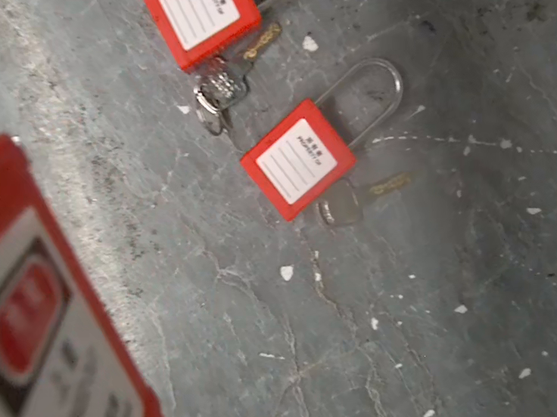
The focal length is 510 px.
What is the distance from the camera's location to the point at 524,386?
0.958ft

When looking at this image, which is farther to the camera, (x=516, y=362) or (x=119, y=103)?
(x=516, y=362)

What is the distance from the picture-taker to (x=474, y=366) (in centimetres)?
28.9

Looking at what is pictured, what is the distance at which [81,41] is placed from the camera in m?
0.26

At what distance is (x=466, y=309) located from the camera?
11.21 inches

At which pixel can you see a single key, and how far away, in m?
(341, 211), 0.274 m

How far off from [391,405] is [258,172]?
147mm

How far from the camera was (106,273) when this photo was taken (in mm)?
274

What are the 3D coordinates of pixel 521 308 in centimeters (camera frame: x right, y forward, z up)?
(13.1, 28.6, -5.2)

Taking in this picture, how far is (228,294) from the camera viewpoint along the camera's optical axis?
0.913ft

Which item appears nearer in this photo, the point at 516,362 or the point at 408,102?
the point at 408,102

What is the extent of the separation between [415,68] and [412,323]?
0.13 metres

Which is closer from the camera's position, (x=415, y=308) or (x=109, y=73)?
(x=109, y=73)

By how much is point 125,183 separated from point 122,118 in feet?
0.10

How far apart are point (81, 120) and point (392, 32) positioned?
6.53 inches

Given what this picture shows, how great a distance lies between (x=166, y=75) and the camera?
0.860 feet

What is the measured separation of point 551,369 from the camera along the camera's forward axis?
0.956 ft

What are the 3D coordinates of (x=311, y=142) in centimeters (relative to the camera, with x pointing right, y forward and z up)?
(1.4, 24.9, 3.0)
